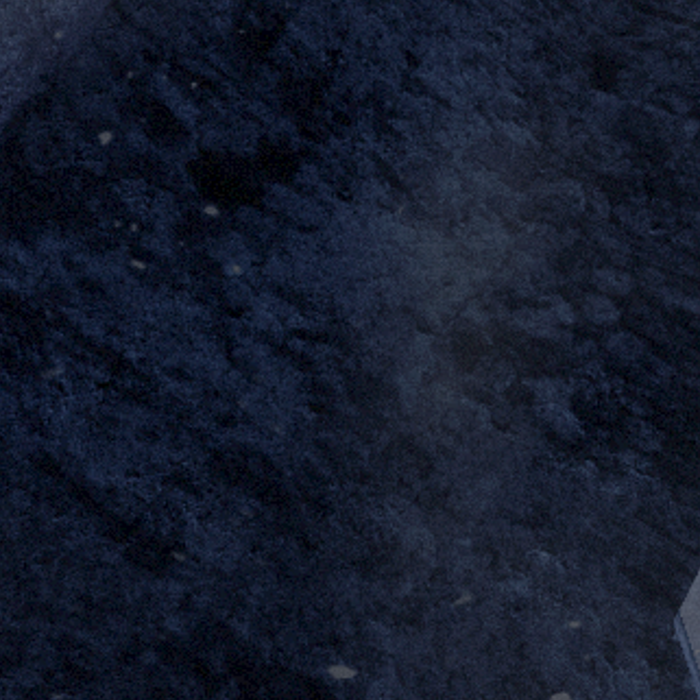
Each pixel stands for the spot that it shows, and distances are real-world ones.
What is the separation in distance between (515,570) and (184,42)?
263 cm

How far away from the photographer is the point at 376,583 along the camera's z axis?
309 centimetres

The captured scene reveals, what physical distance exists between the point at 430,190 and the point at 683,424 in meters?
1.50

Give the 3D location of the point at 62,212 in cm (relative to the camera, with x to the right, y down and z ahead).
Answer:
(-121, -60, 305)

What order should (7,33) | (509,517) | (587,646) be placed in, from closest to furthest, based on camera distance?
1. (7,33)
2. (587,646)
3. (509,517)

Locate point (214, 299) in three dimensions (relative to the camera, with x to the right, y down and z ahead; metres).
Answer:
(-0.59, -0.24, 3.17)

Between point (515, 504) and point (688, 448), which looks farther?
point (515, 504)

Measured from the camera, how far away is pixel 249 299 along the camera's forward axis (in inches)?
126

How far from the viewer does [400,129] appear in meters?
3.16

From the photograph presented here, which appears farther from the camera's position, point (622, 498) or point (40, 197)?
point (40, 197)

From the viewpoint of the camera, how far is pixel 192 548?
10.9 ft

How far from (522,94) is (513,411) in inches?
59.4

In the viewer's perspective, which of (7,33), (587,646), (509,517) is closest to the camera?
(7,33)

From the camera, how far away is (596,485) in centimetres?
282

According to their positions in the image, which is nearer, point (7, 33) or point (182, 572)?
point (7, 33)

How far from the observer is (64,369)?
3146 mm

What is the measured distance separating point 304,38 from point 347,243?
0.95m

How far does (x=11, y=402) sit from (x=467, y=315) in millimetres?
1989

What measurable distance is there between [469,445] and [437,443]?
15 centimetres

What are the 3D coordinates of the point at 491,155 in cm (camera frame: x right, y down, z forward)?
(69, -94, 322)

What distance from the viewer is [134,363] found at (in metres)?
3.17

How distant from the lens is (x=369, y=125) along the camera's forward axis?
3.14 m

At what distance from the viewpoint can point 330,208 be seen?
317 cm
